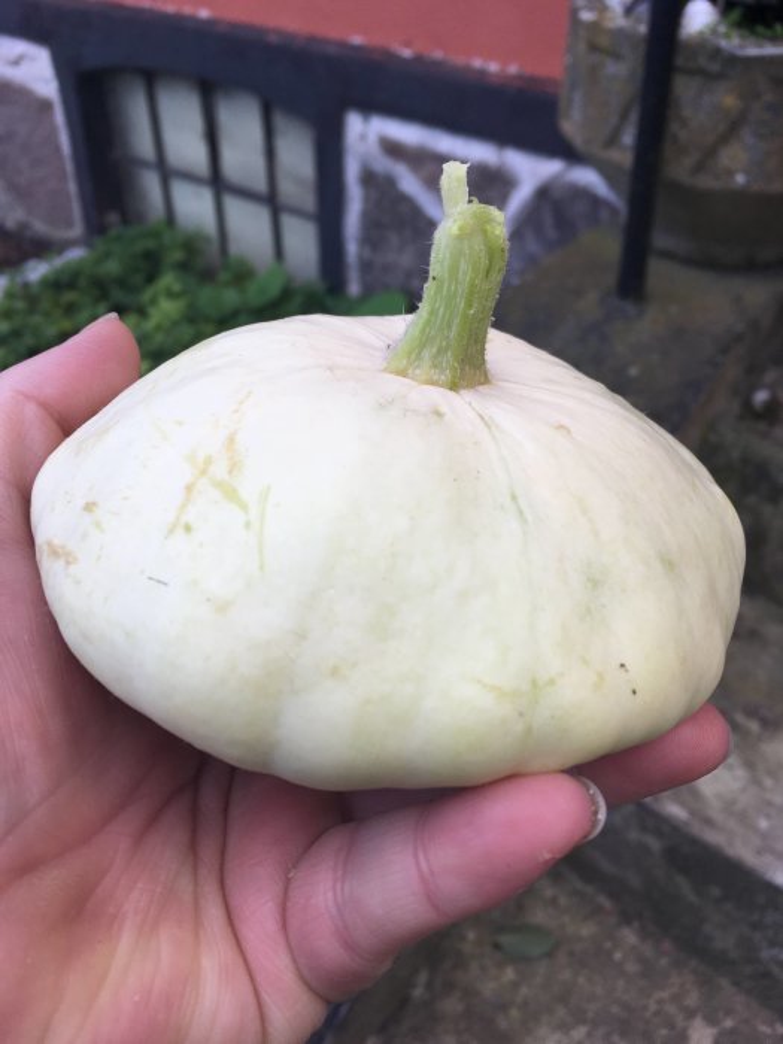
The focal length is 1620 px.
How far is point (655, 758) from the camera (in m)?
0.332
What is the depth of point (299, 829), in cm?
33.9
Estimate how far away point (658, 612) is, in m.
0.301
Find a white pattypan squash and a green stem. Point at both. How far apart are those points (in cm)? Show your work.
White pattypan squash: at (391, 546), depth ≈ 29.2 cm
Green stem: at (455, 291), depth ≈ 31.2 cm
Difference in the image plane ≈ 5.0 cm
Depth difference = 31.2 - 29.2 = 2.0 cm
Straight-line distance = sqrt(difference in the image plane^2 + depth difference^2) = sqrt(5.0^2 + 2.0^2) = 5.4 cm
